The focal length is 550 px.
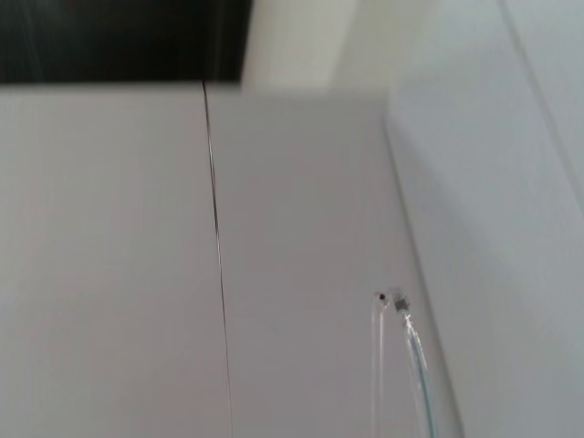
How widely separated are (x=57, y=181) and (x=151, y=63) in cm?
143.9

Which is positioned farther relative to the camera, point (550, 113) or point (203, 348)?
point (203, 348)

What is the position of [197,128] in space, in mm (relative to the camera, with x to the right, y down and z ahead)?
(-168, -154, 926)

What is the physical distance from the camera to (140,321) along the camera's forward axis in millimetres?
793

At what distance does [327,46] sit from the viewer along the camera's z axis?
1.269 meters

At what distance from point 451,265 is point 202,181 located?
1.350ft

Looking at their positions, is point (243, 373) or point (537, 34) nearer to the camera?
point (537, 34)

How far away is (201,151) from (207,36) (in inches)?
58.39

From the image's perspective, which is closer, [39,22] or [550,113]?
[550,113]

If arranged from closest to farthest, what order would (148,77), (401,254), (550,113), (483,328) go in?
(550,113)
(483,328)
(401,254)
(148,77)

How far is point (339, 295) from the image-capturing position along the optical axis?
857 millimetres

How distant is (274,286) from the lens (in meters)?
0.846

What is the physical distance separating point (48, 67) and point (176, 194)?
1553 mm

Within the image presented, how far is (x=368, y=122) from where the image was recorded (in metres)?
0.993

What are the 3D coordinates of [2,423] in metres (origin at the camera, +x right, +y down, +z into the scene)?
(-0.381, 0.262, 0.716)

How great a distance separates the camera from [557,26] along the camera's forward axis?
0.582 meters

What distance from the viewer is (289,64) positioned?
1558mm

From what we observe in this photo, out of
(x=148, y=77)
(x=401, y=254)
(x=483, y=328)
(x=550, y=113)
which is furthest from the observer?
(x=148, y=77)

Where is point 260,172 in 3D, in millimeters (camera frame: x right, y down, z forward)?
(-63, -81, 919)

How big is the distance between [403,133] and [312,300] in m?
0.330

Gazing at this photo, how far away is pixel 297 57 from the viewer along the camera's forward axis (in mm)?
1488

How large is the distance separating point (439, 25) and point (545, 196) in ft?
1.071

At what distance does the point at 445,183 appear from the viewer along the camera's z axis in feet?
2.717
